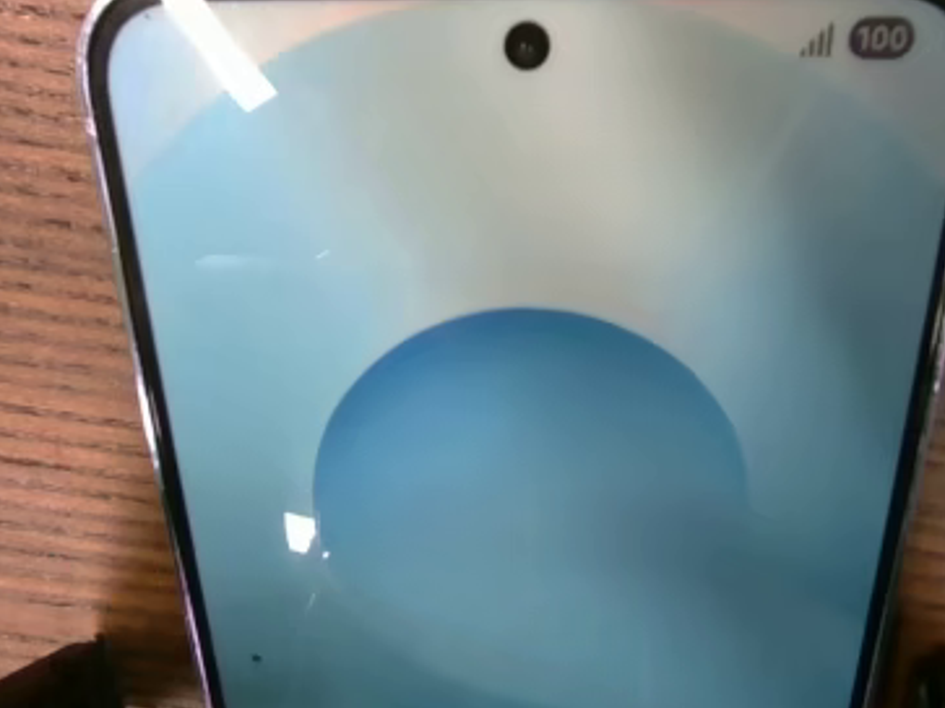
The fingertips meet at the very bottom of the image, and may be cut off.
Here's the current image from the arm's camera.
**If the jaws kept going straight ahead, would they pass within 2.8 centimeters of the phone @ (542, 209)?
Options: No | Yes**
No

